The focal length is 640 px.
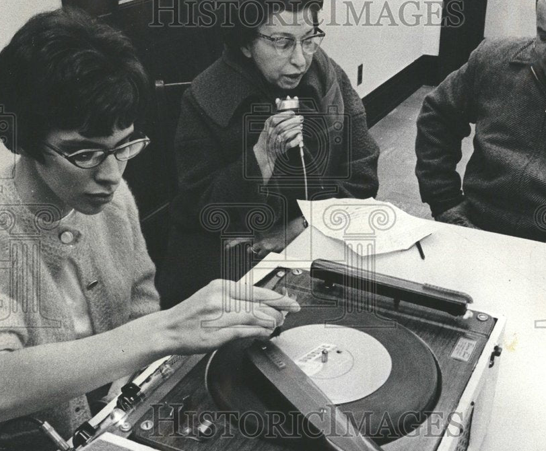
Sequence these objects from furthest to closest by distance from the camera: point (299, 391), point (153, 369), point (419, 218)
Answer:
point (419, 218), point (153, 369), point (299, 391)

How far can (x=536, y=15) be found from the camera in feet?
3.42

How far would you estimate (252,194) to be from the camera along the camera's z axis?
1.12 metres

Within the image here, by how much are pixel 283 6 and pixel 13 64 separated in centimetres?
43

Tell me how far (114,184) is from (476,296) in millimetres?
656

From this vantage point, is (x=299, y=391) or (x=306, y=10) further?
(x=306, y=10)

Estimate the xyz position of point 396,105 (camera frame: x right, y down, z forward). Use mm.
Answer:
(221, -215, 1143)

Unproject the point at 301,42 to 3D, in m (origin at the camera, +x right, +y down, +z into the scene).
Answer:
(0.05, -0.31, 1.07)

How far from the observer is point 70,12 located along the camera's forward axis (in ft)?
3.10

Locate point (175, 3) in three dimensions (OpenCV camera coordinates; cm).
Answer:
(-15, -35, 102)

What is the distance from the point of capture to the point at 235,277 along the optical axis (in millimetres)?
1146

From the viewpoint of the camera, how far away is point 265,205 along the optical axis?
1142 mm

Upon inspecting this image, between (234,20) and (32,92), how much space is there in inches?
13.1

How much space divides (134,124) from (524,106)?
0.66 meters

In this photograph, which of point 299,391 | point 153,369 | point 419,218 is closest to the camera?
point 299,391

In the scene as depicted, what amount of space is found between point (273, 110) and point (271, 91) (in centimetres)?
3

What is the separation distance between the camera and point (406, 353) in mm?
927

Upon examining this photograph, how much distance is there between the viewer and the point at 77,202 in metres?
1.01

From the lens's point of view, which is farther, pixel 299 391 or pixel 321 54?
pixel 321 54

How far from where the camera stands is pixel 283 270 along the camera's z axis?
1114 mm

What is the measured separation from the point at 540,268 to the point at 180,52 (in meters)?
0.73

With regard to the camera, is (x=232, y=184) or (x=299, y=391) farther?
(x=232, y=184)

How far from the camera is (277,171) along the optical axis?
113 centimetres
